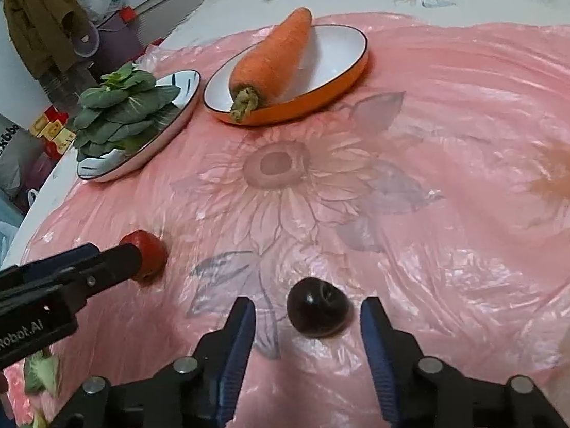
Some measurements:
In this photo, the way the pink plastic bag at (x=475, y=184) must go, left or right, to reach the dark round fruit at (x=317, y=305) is left.
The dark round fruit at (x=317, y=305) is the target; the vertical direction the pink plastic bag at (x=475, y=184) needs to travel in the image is down.
